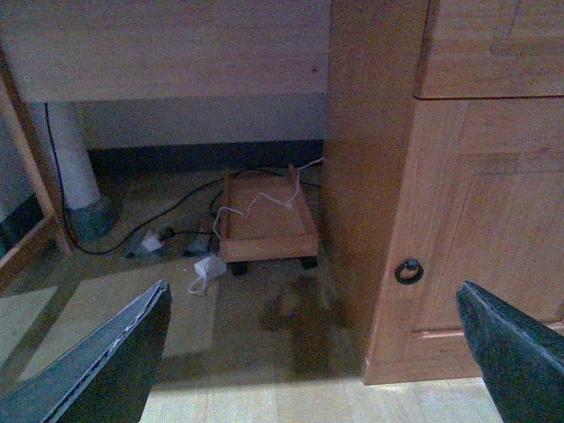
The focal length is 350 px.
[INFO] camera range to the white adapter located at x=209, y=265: 0.934 m.
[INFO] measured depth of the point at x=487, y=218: 0.460 m.
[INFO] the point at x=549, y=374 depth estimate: 0.071 m.
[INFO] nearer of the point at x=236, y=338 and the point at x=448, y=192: The point at x=448, y=192.
